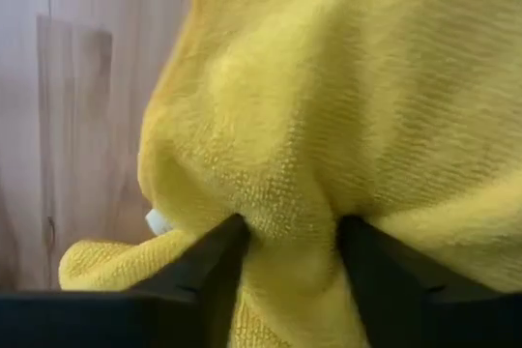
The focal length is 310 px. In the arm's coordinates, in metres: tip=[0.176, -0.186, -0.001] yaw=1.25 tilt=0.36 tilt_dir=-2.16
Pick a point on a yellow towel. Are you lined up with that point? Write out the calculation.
Yellow towel: pixel (290, 227)
Where the gripper would land: (296, 231)
Gap right in the image ≈ 0.001 m
Gap up in the image ≈ 0.007 m
Image right, in the arm's axes = (cos(yaw), sin(yaw)) = (cos(1.25), sin(1.25)) = (0.315, 0.949)
Image up, in the arm's axes = (-sin(yaw), cos(yaw)) = (-0.949, 0.315)
Move = gap right · image right + gap up · image up = 0.001 · (0.315, 0.949) + 0.007 · (-0.949, 0.315) = (-0.006, 0.003) m
New position = tip + move = (0.176, -0.186) + (-0.006, 0.003) = (0.170, -0.183) m
Distance to move = √((-0.006)² + 0.003²) = 0.007 m
Lined up (within 0.02 m)? 0.007 < 0.02, so yes
